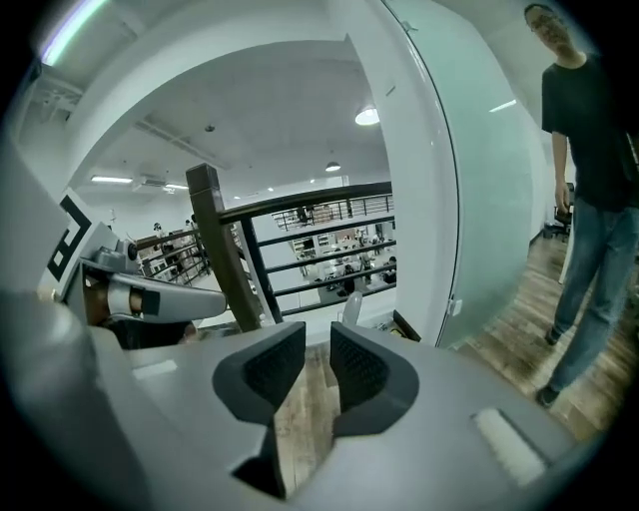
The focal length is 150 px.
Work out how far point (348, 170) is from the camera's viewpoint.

Somewhere near 4995 millimetres.

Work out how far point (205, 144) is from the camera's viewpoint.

Somewhere near 2780 millimetres.

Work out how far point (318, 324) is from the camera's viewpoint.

Somewhere near 1020 millimetres.

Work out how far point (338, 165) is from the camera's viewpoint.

Somewhere near 4727 millimetres.

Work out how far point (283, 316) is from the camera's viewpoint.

Somewhere near 1042 millimetres.

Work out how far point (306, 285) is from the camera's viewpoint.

Somewhere near 1009 millimetres.

